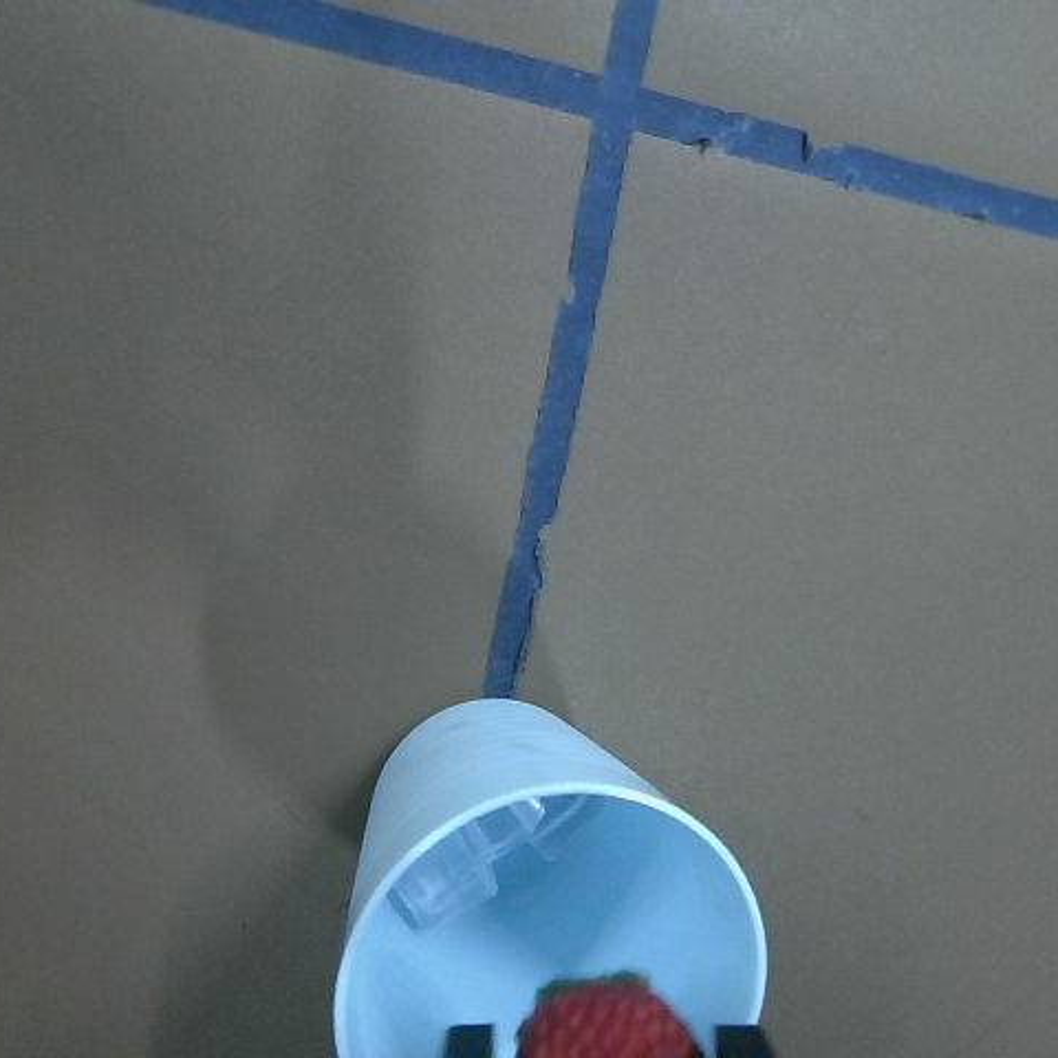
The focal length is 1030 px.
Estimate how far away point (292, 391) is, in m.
0.234
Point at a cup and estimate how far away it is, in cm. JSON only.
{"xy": [675, 893], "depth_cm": 21.3}
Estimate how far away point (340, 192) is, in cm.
23.0
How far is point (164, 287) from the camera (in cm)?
22.6
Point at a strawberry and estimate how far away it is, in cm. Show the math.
Location: (607, 1015)
Endpoints: (532, 1016), (677, 1016)
Apparent size = 677 - 532 = 145 px
True size ≈ 2.2 cm
Distance = focal length × true size / apparent size = 1030 × 2.2 / 145 = 15.6 cm
